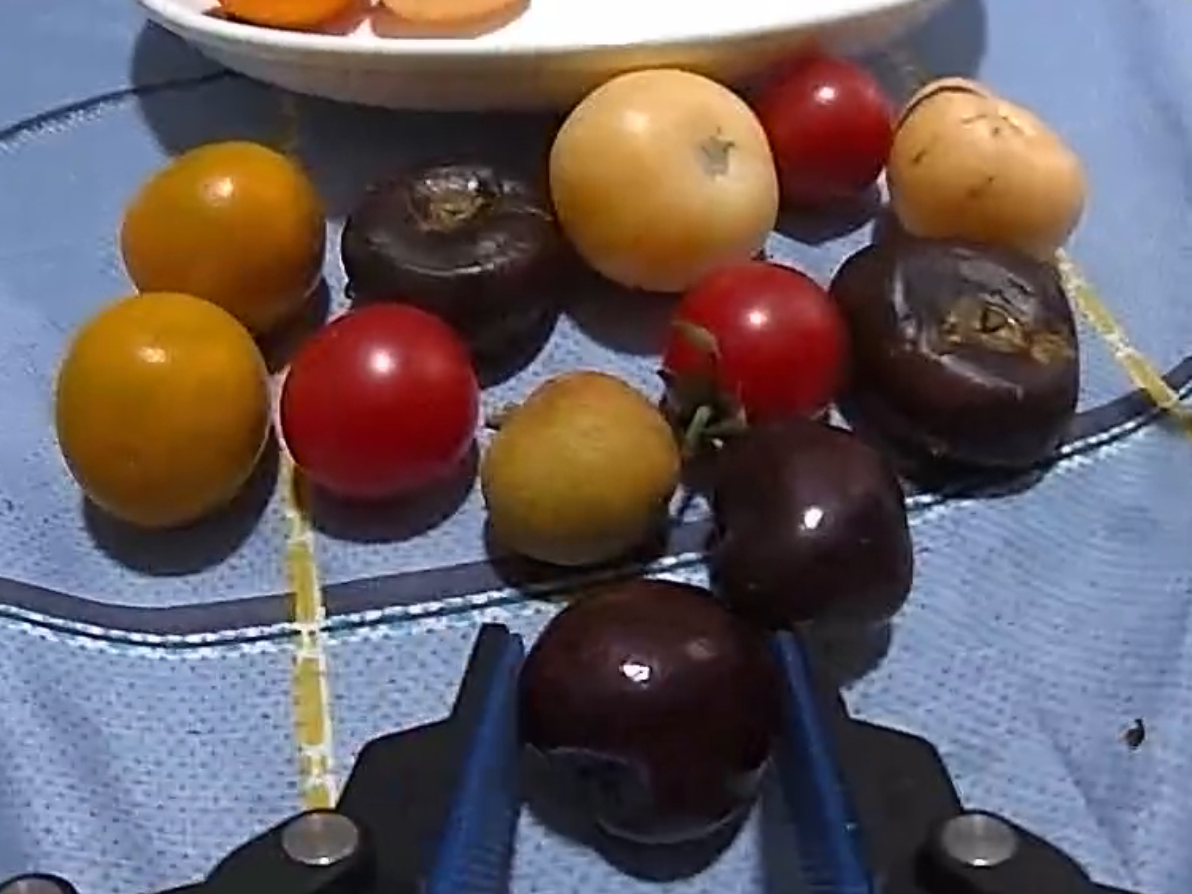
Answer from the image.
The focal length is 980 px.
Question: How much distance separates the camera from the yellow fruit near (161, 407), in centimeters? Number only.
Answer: 13.4

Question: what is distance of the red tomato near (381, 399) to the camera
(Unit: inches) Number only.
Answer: 5.6

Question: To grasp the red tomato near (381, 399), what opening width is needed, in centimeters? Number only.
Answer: 3.1

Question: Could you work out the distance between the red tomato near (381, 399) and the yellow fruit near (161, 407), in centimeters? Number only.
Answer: 3.4

